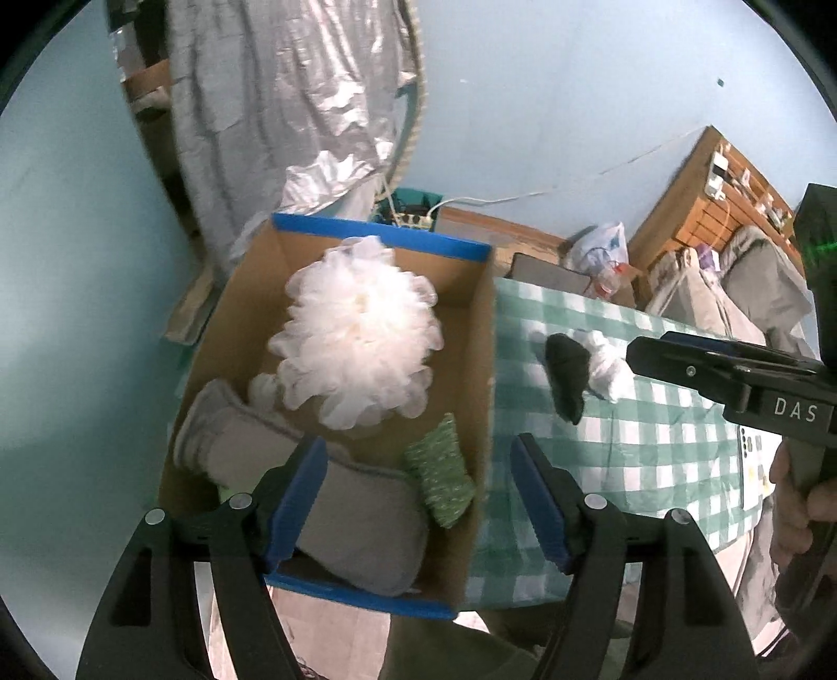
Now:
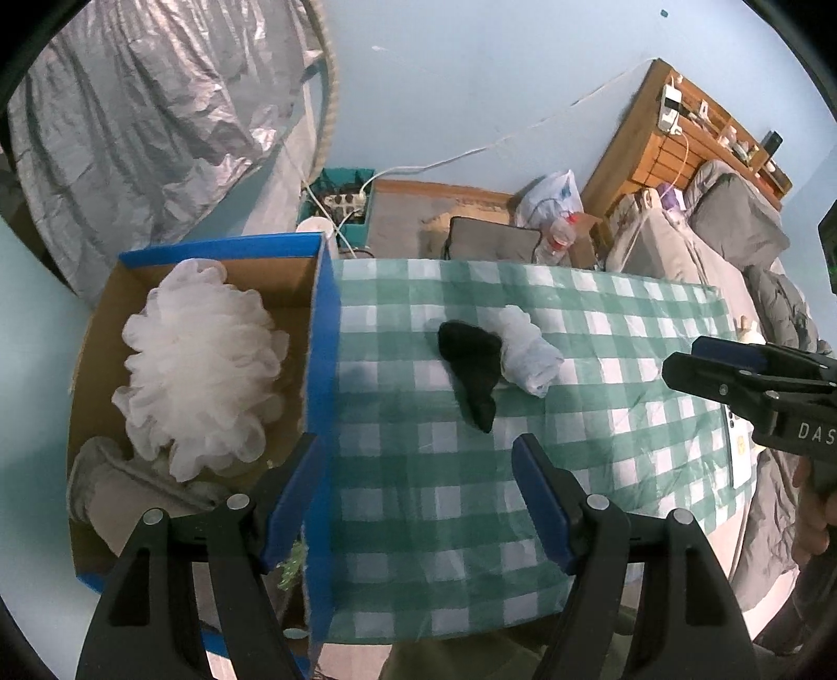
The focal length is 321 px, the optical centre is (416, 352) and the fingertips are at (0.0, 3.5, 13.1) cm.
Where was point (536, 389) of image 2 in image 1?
[612, 397]
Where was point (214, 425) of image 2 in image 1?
[389, 381]
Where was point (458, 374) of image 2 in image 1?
[556, 376]
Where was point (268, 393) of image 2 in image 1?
[423, 365]
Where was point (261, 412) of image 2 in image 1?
[422, 379]
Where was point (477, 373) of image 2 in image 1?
[574, 377]
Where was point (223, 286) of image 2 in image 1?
[401, 269]
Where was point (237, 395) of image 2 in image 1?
[409, 360]
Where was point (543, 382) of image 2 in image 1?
[621, 390]
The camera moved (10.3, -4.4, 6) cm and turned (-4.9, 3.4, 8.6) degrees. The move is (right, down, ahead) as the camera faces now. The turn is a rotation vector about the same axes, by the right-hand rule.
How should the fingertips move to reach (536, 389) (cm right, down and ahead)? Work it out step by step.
In image 1: (612, 397)
Lens distortion: too large to triangulate
Depth ≈ 26.2 cm
Right of the camera ≈ 10.4 cm
Down from the camera ≈ 3.2 cm
From the fingertips = (right, down, depth) - fingertips = (10.4, 3.2, 26.2) - (0.0, 3.5, 13.1) = (10.4, -0.3, 13.1) cm
Between the fingers? no
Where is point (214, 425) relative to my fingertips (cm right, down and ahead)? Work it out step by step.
In image 1: (389, 381)
Lens distortion: too large to triangulate
Depth ≈ 17.9 cm
Right of the camera ≈ -13.5 cm
Down from the camera ≈ 4.8 cm
From the fingertips = (right, down, depth) - fingertips = (-13.5, 4.8, 17.9) - (0.0, 3.5, 13.1) = (-13.5, 1.3, 4.8) cm
Between the fingers? no
